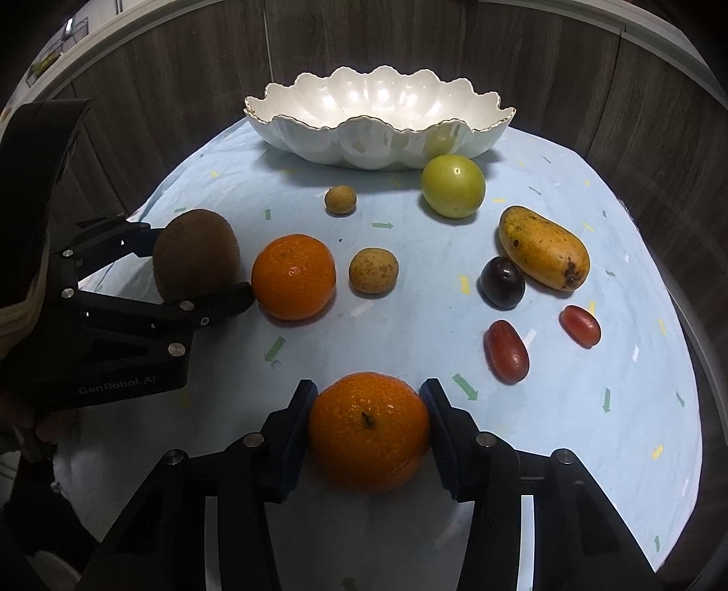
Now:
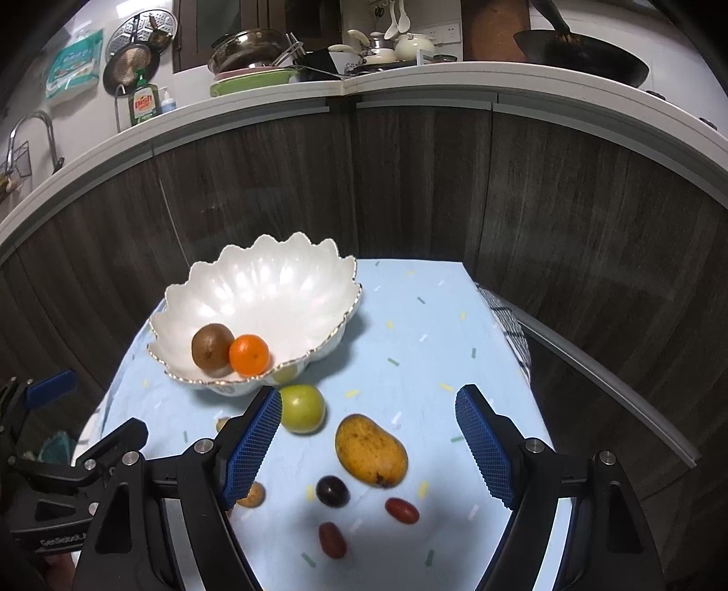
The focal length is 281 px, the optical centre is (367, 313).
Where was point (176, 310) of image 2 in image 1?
[274, 102]
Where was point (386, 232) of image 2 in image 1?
hidden
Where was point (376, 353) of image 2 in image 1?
[516, 178]
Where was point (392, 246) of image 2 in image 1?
hidden
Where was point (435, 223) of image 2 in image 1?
[548, 113]
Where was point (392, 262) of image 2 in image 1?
[511, 127]
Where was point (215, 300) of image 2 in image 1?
[319, 106]
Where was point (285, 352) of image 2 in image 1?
hidden
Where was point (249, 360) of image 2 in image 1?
hidden
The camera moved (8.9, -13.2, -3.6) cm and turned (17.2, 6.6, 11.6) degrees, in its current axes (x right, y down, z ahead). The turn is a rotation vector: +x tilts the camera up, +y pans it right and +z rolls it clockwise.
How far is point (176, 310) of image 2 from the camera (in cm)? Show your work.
In image 1: (274, 102)
Lens distortion: too large to triangulate
Depth ≈ 33.1 cm
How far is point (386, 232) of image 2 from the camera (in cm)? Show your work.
In image 1: hidden, so can't triangulate
Depth ≈ 64.7 cm
